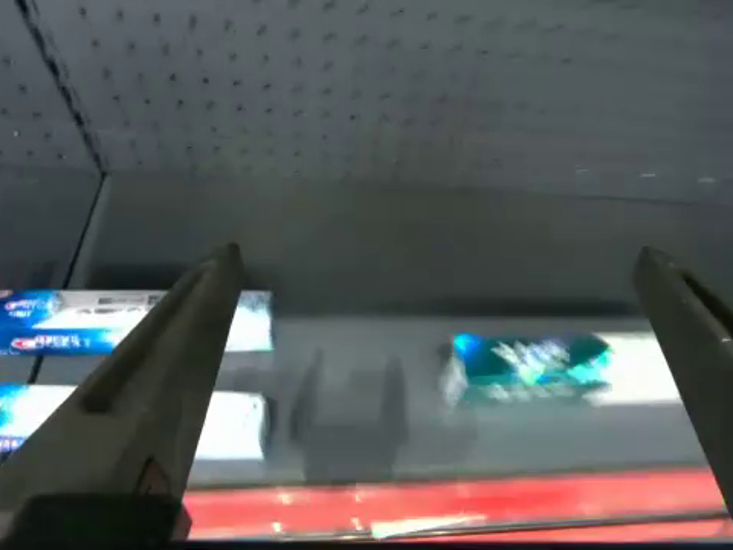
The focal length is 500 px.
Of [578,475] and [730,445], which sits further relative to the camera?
[578,475]

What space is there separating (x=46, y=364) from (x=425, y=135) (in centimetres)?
36.6

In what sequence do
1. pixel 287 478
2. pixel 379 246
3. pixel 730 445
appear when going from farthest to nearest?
1. pixel 379 246
2. pixel 287 478
3. pixel 730 445

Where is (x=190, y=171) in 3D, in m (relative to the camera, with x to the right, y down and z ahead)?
(-0.172, -0.101, 0.513)

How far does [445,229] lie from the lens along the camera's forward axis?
0.499m

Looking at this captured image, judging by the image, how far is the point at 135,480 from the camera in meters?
0.077

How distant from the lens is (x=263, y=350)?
40.1 cm

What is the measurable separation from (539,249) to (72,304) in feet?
1.325

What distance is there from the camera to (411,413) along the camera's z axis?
0.389 meters

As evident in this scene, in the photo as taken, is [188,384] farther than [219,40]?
No

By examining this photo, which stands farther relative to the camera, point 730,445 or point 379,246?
point 379,246

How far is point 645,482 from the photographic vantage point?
0.368 meters

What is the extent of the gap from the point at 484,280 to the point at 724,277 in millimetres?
258

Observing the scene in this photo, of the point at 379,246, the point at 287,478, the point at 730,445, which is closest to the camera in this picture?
the point at 730,445

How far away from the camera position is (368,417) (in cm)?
38.4

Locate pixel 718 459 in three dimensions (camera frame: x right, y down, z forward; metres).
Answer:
(0.066, 0.035, 0.089)

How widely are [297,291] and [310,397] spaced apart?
0.325 feet

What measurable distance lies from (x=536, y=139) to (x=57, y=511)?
0.495 meters

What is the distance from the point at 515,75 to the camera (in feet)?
1.407

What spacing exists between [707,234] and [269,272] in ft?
1.529

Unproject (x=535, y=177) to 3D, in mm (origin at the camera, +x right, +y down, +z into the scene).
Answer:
(179, -102, 525)

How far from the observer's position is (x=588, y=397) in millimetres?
404

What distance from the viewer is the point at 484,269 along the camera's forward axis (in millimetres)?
475
